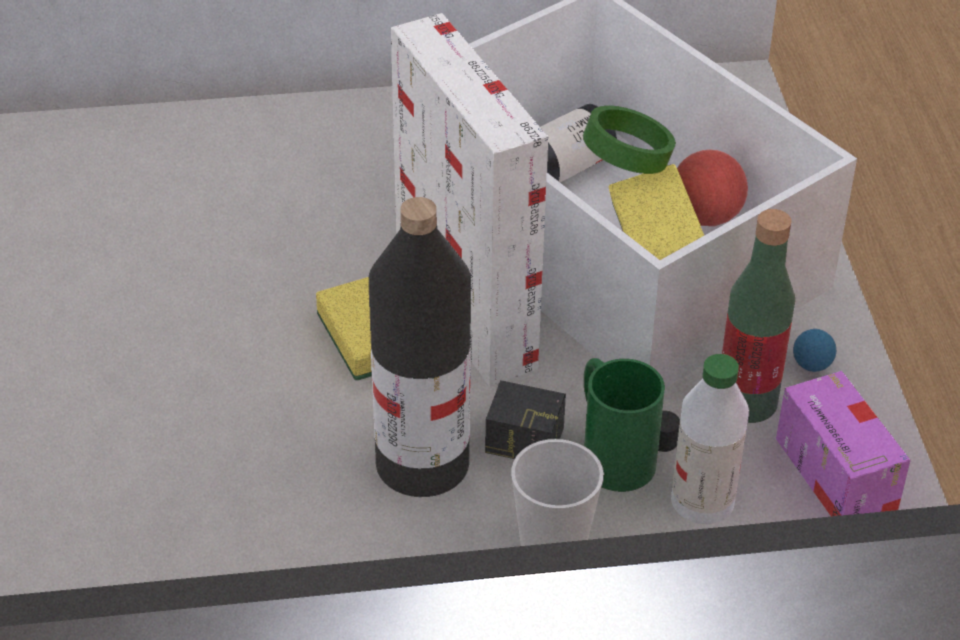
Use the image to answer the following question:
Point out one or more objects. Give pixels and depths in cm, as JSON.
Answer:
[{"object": "box", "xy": [474, 184], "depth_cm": 173.2}, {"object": "cup", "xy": [555, 484], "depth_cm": 170.0}]

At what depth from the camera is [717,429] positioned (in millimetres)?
1660

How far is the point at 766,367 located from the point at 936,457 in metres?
1.242

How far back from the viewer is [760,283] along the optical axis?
1.728 metres

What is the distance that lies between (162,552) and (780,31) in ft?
7.685

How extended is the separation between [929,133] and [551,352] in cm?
182.1

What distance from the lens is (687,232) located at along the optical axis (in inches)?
74.02

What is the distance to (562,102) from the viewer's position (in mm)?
2133

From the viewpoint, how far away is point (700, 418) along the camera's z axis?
65.42 inches

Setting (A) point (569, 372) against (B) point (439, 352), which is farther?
(A) point (569, 372)

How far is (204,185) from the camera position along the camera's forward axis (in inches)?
82.10

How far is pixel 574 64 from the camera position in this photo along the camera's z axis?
2.109m

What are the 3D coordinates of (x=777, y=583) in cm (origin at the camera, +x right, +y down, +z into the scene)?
(16.1, 14.2, 103.5)

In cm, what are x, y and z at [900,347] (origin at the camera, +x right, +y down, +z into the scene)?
(68.3, 4.5, 311.1)

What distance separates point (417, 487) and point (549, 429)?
132 millimetres

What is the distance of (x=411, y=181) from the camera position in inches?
74.24

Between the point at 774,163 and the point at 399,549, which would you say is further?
the point at 774,163

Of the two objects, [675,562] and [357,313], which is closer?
[675,562]
